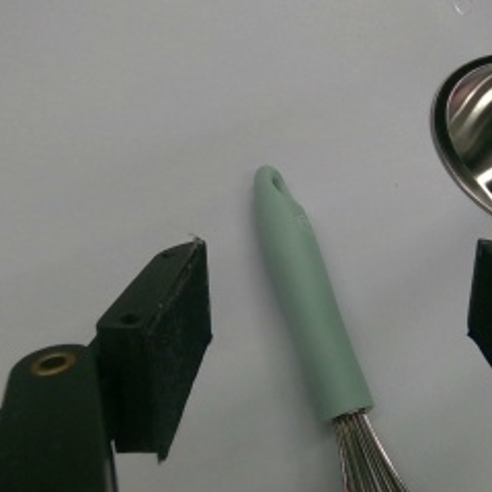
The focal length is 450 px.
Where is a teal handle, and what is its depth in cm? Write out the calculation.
Location: (294, 257)
Opposite edges: (280, 300), (329, 283)
Size in the image = sqrt((329 - 280)^2 + (300 - 283)^2) = 52 px
Real size: about 2.2 cm
Distance from the camera = focal length * real size / size in the image = 450 * 2.2 / 52 = 19.0 cm
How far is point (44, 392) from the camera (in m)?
0.060
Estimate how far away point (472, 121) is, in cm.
26.0
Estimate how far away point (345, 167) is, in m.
0.244
